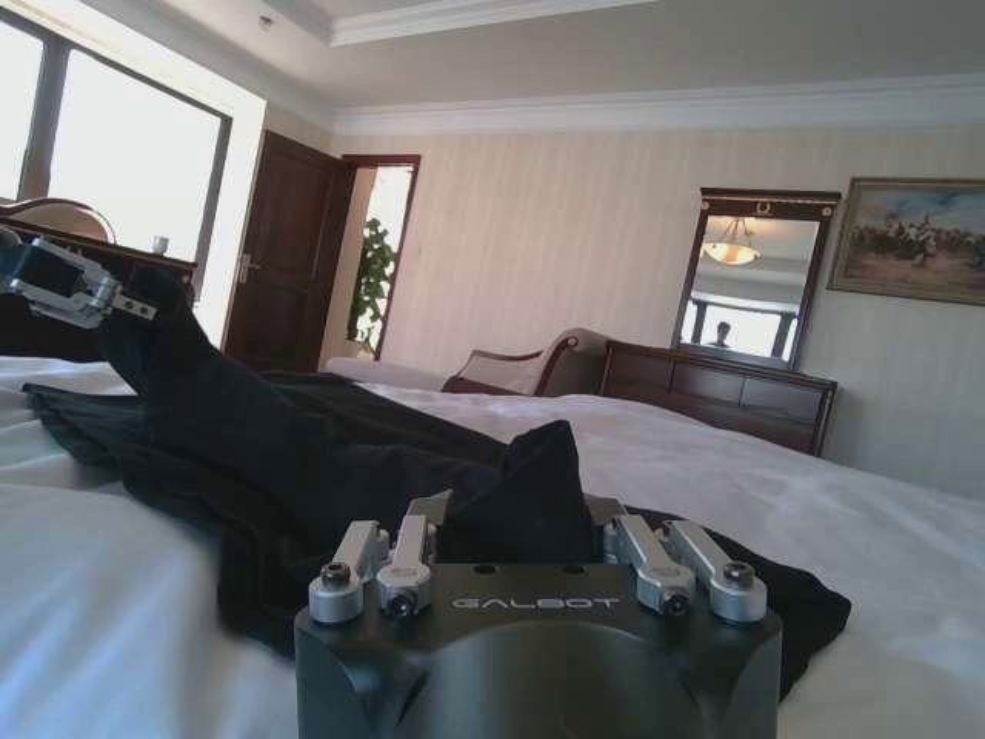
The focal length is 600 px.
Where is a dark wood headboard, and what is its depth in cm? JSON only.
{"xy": [781, 407], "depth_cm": 289.7}
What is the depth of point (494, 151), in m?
4.510
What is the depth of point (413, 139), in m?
4.975
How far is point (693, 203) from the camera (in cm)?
367.5
